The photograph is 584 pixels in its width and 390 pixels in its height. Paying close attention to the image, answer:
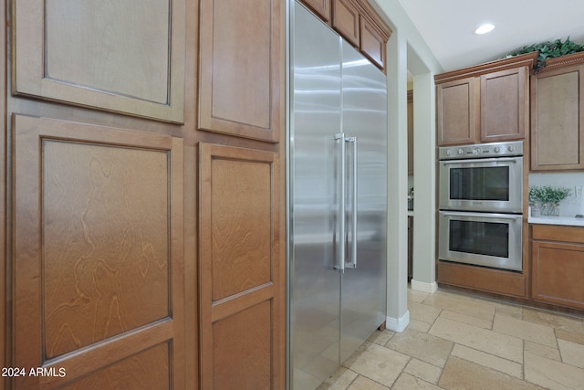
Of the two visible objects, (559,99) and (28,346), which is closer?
(28,346)

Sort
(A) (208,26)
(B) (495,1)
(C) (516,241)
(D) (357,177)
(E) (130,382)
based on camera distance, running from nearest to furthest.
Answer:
(E) (130,382) → (A) (208,26) → (D) (357,177) → (B) (495,1) → (C) (516,241)

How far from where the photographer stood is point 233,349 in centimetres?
116

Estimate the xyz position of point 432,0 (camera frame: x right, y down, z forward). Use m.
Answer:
(1.16, -1.59, 2.39)

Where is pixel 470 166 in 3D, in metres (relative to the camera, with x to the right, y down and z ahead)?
(2.00, -0.32, 3.27)

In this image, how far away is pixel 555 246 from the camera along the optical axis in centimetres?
282

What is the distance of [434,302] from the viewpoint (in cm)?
315

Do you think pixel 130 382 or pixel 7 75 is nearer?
pixel 7 75

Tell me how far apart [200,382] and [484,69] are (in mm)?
3857

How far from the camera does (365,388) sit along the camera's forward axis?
181 cm

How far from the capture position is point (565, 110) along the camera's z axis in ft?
9.87

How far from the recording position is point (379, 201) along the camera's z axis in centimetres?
234

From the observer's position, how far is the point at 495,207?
3119mm

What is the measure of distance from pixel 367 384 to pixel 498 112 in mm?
3021

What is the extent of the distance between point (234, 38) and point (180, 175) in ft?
1.94

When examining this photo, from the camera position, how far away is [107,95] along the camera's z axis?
31.4 inches

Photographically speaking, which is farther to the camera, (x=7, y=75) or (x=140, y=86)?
(x=140, y=86)

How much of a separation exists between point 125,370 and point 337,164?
4.50 feet

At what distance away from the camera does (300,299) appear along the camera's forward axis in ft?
4.98

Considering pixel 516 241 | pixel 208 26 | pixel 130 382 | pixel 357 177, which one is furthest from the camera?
pixel 516 241

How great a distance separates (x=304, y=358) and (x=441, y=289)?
104 inches

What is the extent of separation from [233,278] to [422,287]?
3.02m

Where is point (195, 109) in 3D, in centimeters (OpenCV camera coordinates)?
(-33, -30, 101)
